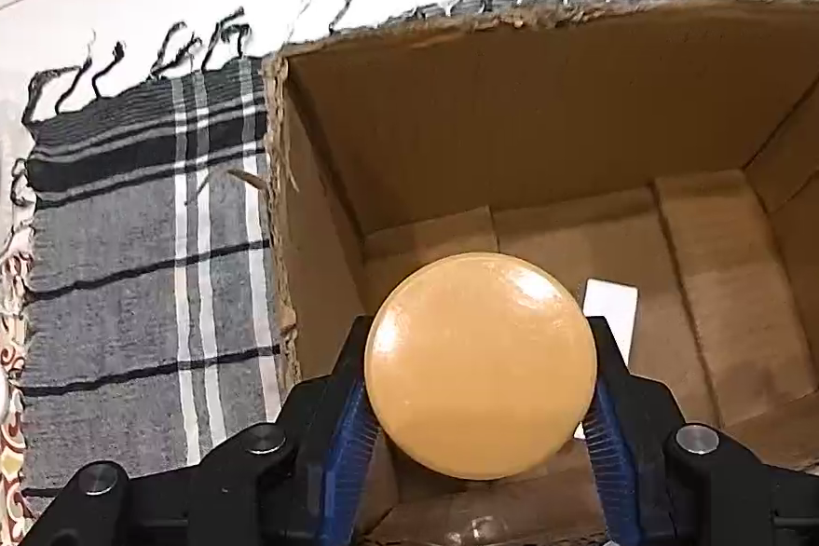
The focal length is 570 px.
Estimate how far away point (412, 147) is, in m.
0.22
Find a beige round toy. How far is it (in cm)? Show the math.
Location: (477, 347)
Endpoints: (365, 366), (595, 366)
Apparent size = 595 - 365 = 230 px
Actual size: about 3.8 cm
Distance = focal length * actual size / apparent size = 570 * 3.8 / 230 = 9.4 cm
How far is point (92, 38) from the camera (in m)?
0.36
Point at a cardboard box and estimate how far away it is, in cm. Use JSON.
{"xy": [695, 154], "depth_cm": 27.9}
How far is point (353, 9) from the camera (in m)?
0.37
